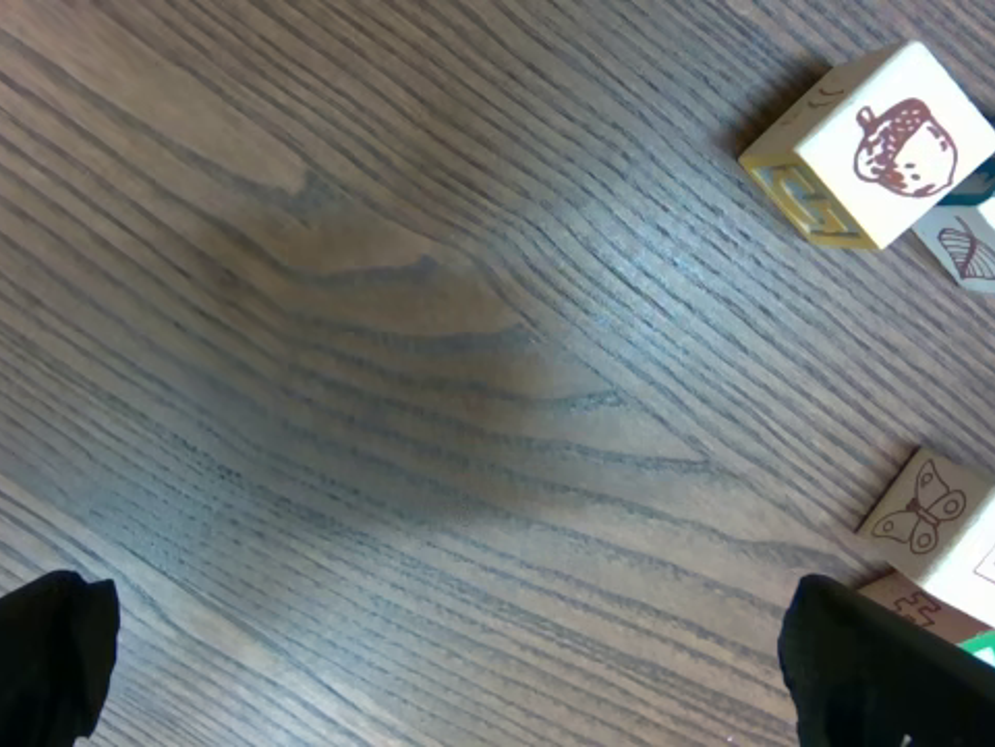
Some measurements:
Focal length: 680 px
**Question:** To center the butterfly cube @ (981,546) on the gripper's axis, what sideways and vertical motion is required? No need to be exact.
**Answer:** right: 13 cm, down: 3 cm

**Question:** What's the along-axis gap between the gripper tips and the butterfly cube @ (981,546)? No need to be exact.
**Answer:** 5 cm

